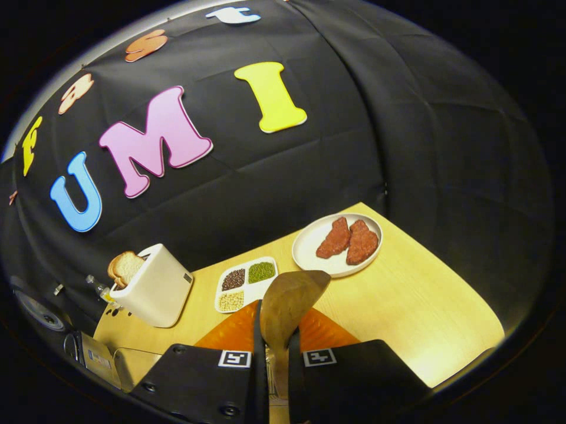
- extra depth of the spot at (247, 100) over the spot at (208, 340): 16.4 inches
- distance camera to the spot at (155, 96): 15.2 inches
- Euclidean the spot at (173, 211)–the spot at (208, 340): 22.3 inches
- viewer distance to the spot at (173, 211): 21.0 inches
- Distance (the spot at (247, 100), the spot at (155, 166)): 14.5 inches
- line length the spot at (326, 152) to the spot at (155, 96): 24.8 inches
